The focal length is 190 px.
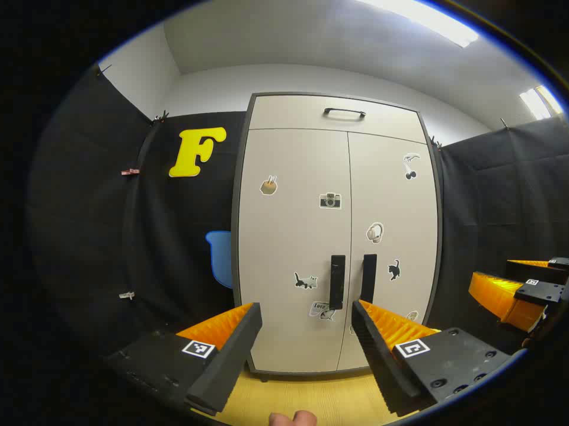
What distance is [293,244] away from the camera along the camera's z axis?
1.358 ft

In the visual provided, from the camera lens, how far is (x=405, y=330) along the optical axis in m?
0.077

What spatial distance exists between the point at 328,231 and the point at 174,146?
0.930m

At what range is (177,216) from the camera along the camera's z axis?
2.672ft

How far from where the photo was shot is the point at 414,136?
0.419 meters

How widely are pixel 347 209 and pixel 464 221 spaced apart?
2.138ft

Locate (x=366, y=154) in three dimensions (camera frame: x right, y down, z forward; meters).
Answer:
(0.202, -0.170, 0.421)

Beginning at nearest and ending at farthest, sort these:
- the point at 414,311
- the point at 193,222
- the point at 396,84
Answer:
the point at 414,311 → the point at 193,222 → the point at 396,84

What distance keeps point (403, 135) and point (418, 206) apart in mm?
241

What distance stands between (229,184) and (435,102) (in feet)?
5.896

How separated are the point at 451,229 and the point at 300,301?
74.3cm

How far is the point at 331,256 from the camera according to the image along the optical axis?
0.406 metres

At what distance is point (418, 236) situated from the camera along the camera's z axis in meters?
0.390

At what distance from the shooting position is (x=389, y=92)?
3.330ft

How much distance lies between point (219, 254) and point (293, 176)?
0.587m

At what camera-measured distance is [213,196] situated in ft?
2.748

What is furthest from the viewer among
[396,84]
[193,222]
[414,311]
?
[396,84]

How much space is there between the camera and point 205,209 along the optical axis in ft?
2.727

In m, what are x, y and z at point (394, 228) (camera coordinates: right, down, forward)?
(0.262, 0.041, 0.398)

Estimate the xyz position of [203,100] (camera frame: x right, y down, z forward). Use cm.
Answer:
(-52.7, -78.7, 90.3)

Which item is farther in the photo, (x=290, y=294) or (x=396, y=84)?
(x=396, y=84)

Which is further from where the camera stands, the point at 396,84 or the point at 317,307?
the point at 396,84
